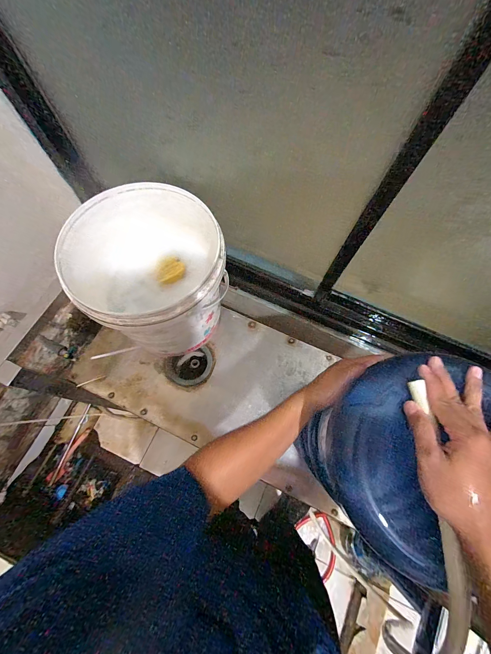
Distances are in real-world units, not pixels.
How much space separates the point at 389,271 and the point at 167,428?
892 millimetres

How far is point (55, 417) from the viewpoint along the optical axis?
1226 millimetres

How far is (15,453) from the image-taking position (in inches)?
43.47

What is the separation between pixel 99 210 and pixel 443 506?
710 mm

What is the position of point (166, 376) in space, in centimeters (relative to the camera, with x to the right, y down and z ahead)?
(-21.3, 13.4, 74.3)

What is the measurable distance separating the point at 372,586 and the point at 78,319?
5.329 feet

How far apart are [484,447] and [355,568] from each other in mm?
1227

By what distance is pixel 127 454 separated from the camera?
127.8 centimetres

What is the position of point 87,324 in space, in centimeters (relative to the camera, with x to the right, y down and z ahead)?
(-69.2, -0.9, 119.7)

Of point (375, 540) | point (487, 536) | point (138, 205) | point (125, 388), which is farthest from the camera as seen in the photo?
point (125, 388)

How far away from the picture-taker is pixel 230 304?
806 mm

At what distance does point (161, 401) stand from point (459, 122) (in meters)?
1.079

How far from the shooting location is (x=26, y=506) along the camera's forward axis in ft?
4.093

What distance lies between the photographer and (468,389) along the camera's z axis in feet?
1.064

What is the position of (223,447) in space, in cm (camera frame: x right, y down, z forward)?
(-3.5, 19.2, 43.8)

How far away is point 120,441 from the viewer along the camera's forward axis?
4.267ft

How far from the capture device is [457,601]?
10.54 inches

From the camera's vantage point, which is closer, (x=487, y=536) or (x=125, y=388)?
(x=487, y=536)

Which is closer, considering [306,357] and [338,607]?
[306,357]

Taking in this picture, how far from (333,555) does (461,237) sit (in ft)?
4.214

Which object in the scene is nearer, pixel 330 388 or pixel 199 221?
pixel 330 388

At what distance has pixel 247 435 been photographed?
0.443m

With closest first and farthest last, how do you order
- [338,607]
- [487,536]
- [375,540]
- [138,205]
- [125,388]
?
[487,536] → [375,540] → [138,205] → [125,388] → [338,607]
